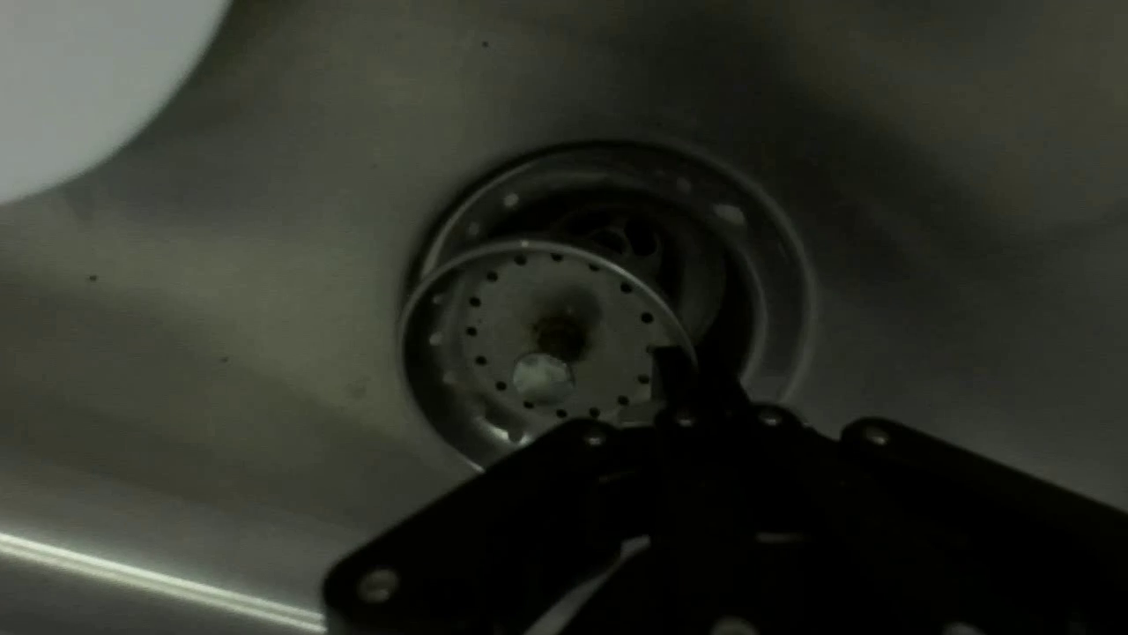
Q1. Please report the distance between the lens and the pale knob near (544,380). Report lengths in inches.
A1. 6.9 in

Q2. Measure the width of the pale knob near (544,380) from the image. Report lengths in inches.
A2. 0.7 in

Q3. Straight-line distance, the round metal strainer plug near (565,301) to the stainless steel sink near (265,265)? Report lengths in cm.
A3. 8.8 cm

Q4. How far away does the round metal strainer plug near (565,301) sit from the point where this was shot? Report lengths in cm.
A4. 16.8 cm

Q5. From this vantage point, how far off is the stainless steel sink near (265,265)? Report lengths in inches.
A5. 7.3 in

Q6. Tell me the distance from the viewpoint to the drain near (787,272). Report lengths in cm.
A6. 17.9 cm

